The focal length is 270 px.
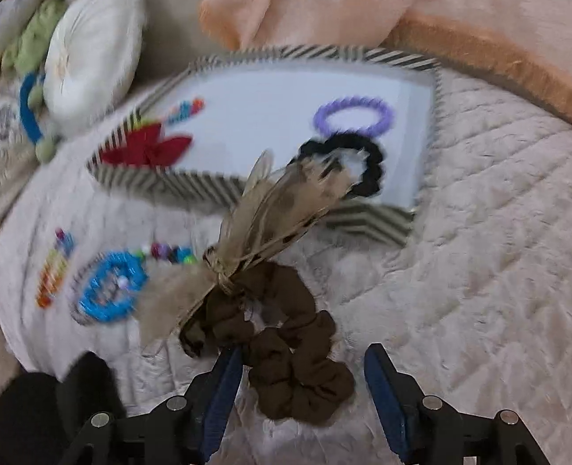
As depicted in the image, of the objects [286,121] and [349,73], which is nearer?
[286,121]

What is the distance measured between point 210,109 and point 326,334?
0.929 feet

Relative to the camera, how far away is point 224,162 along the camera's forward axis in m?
0.22

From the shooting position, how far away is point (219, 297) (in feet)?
0.37

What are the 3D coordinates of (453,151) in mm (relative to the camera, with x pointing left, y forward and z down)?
(-132, 184, -71)

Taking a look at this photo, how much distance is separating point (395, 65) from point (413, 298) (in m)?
0.26

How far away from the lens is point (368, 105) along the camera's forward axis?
228 millimetres

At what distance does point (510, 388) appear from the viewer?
0.286ft

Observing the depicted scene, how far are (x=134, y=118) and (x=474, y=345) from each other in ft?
1.30

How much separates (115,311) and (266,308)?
106mm

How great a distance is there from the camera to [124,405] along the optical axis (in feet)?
0.41

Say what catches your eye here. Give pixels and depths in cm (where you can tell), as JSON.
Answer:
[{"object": "beige spotted ribbon bow", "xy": [252, 219], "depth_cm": 11.4}, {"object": "dark multicolour bead strand", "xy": [170, 252]}]

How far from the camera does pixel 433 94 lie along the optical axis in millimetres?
220

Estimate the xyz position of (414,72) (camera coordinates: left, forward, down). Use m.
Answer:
(-0.134, 0.238, -0.182)

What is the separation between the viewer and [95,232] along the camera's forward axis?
8.95 inches

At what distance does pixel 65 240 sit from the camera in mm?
241

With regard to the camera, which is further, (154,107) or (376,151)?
(154,107)
